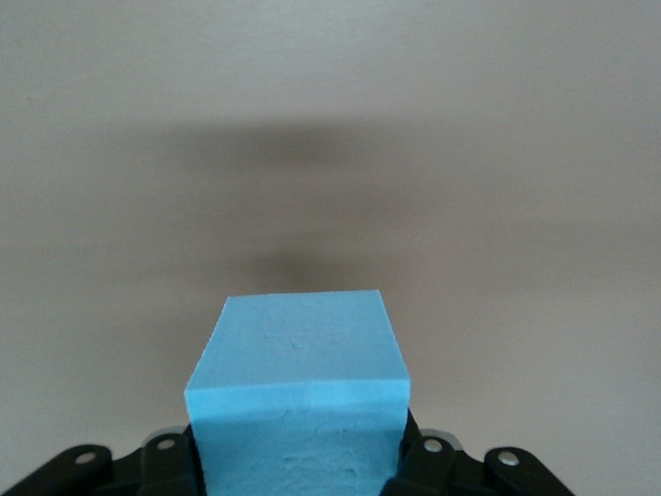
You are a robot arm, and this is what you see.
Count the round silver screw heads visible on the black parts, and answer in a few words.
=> Four screw heads
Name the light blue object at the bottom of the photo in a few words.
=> A block
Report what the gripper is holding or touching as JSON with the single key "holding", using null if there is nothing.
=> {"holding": "blue block"}
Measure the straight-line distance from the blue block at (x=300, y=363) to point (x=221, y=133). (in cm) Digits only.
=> 20.0
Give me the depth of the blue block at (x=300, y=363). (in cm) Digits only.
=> 11.7
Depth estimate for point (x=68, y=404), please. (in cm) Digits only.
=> 35.5
